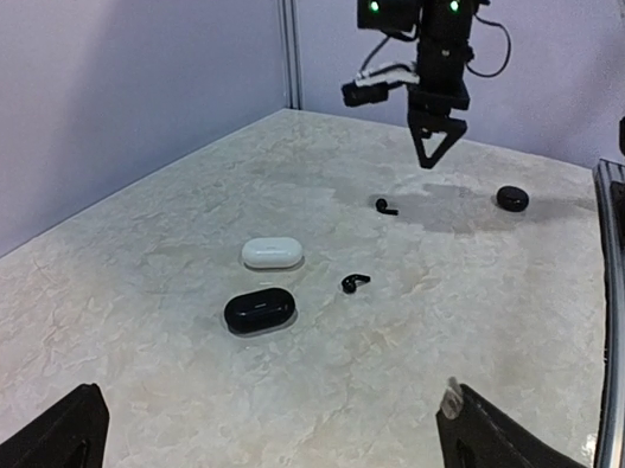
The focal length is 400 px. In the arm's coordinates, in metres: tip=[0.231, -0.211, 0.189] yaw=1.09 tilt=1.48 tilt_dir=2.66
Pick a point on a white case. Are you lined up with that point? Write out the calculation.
White case: pixel (273, 251)
Spot straight below the gripper: below the picture
Gap right in the picture ≈ -0.010 m
Gap up in the picture ≈ 0.300 m
Picture right, in the arm's axes = (cos(yaw), sin(yaw)) = (cos(1.09), sin(1.09)) = (0.462, 0.887)
Picture up, in the arm's axes = (-sin(yaw), cos(yaw)) = (-0.887, 0.462)
Move = gap right × picture right + gap up × picture up = -0.010 × (0.462, 0.887) + 0.300 × (-0.887, 0.462) = (-0.271, 0.130) m
New position = tip + move = (0.231, -0.211) + (-0.271, 0.130) = (-0.040, -0.081) m
Length of the move = √((-0.271)² + 0.130²) = 0.301 m
Lined up (within 0.02 m)? 0.301 ≥ 0.02, so no
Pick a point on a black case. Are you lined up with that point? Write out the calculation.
Black case: pixel (260, 309)
Spot straight below the gripper: below the picture
Gap right in the picture ≈ -0.022 m
Gap up in the picture ≈ 0.211 m
Picture right, in the arm's axes = (cos(yaw), sin(yaw)) = (cos(1.09), sin(1.09)) = (0.462, 0.887)
Picture up, in the arm's axes = (-sin(yaw), cos(yaw)) = (-0.887, 0.462)
Move = gap right × picture right + gap up × picture up = -0.022 × (0.462, 0.887) + 0.211 × (-0.887, 0.462) = (-0.197, 0.078) m
New position = tip + move = (0.231, -0.211) + (-0.197, 0.078) = (0.034, -0.133) m
Length of the move = √((-0.197)² + 0.078²) = 0.212 m
Lined up (within 0.02 m)? 0.212 ≥ 0.02, so no
